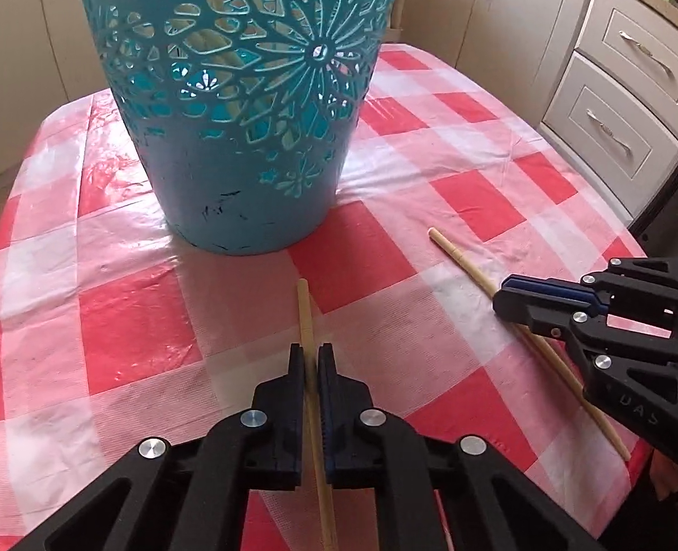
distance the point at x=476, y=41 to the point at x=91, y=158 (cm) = 96.7
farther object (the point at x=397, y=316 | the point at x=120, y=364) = point at x=397, y=316
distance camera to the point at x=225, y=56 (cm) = 7.0
